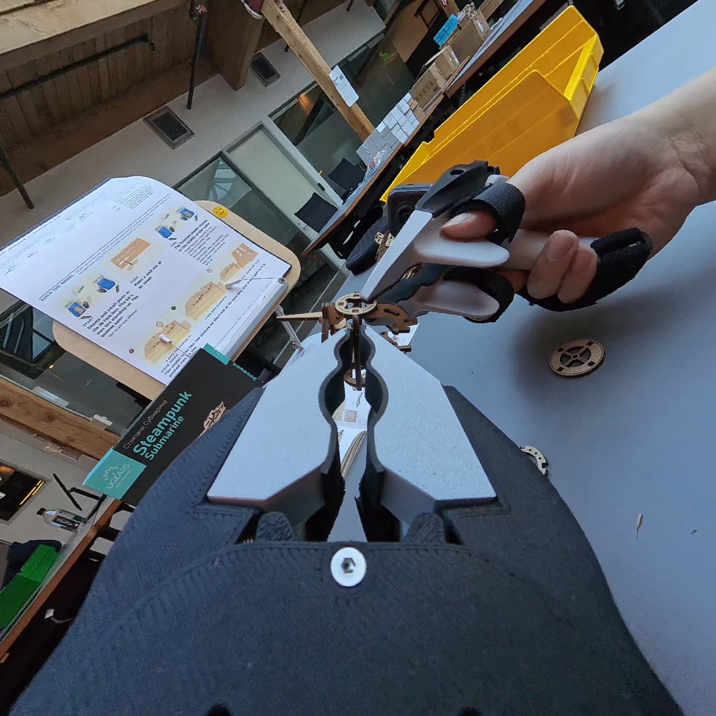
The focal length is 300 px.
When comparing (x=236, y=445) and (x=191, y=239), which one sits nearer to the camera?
(x=236, y=445)

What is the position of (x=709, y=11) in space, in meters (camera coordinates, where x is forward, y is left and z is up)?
(0.347, -0.406, 0.400)

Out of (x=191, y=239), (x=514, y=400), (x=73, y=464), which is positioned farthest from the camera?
(x=73, y=464)

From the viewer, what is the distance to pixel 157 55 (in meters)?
3.659

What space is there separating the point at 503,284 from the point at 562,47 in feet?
1.722

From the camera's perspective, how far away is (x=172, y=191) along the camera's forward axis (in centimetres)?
52.6

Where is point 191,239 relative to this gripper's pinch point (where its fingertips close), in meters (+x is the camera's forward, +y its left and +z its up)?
(0.358, 0.282, 0.188)

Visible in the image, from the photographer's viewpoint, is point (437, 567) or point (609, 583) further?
point (609, 583)

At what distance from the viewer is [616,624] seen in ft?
0.153

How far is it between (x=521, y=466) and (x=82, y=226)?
2.200ft

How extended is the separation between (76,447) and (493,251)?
9.311 ft

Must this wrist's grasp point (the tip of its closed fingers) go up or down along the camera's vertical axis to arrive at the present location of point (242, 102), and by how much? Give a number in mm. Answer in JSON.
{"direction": "up", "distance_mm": 3905}

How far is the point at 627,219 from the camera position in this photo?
17.0 centimetres

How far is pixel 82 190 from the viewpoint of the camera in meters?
3.333

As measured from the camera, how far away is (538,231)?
185 mm

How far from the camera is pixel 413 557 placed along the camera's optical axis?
0.168ft

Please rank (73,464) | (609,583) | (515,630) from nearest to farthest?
(515,630) < (609,583) < (73,464)

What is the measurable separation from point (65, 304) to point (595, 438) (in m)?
0.618

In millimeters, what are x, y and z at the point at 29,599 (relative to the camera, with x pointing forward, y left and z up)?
(1316, 1441, -1057)

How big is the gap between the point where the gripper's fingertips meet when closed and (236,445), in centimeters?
9.0

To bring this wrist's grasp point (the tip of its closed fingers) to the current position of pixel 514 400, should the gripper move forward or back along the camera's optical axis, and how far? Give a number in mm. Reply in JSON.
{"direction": "forward", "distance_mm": 57}

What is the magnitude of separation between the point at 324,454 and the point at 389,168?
3221 mm

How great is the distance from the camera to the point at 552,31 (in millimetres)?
434

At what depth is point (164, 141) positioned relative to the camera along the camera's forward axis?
12.820 feet

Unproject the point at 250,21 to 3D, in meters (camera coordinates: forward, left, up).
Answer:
(3.780, 1.358, 4.230)

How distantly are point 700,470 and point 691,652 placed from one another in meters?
0.065

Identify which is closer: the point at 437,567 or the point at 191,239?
the point at 437,567
